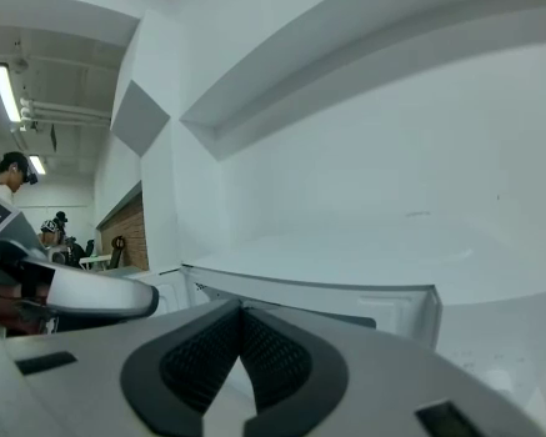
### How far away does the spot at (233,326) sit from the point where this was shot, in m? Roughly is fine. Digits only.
0.09

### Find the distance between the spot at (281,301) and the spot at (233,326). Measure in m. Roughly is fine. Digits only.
0.11

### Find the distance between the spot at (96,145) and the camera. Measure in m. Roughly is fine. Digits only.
2.56

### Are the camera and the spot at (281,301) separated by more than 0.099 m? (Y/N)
Y

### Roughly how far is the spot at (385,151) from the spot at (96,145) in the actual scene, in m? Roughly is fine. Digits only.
4.44

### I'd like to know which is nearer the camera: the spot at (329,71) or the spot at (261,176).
spot at (329,71)

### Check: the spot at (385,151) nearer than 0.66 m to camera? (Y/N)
Y

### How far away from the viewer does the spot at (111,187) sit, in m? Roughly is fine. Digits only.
1.58

